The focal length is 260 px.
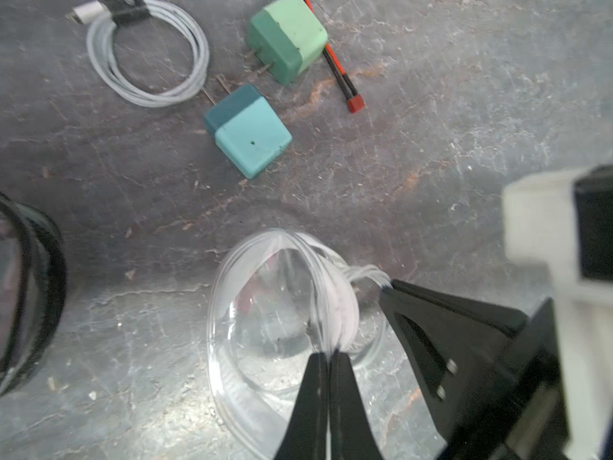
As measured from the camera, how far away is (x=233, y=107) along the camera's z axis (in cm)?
16.8

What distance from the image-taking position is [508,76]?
0.283 metres

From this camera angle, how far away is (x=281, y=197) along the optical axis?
0.663 ft

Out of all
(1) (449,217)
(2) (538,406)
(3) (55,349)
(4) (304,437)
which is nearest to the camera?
(4) (304,437)

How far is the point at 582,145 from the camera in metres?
0.319

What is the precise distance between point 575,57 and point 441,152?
0.296 meters

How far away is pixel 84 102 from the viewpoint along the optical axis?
6.70 inches

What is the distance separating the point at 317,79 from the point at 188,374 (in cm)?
22.9

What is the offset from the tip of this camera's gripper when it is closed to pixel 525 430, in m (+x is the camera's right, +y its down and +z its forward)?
(0.073, 0.021, -0.006)

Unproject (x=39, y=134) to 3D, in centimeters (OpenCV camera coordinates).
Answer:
(-15.7, -5.3, 16.4)

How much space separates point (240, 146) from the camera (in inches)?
6.66

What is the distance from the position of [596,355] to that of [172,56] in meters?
0.265

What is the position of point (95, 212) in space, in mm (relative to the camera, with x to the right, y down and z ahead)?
(-130, -10, 170)

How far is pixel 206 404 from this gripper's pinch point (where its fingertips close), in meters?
0.129

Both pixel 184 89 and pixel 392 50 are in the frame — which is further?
pixel 392 50

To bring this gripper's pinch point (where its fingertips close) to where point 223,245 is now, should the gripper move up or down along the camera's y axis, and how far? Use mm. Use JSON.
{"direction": "up", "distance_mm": 38}

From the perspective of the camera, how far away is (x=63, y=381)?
0.162 meters

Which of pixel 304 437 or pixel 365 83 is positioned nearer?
pixel 304 437

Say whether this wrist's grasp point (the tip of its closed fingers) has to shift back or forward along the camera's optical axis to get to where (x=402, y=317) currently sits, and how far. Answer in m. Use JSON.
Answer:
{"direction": "forward", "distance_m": 0.073}

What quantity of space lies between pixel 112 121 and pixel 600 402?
0.880 feet

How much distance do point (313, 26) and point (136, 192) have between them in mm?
165

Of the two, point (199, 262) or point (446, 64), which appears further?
point (446, 64)

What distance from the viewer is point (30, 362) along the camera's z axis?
0.146 m

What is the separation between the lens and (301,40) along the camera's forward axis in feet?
0.602

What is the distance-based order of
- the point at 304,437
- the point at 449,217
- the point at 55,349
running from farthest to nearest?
the point at 449,217 → the point at 55,349 → the point at 304,437

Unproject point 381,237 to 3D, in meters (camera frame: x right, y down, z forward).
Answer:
(0.068, 0.006, 0.225)

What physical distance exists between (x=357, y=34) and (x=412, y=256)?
0.647 ft
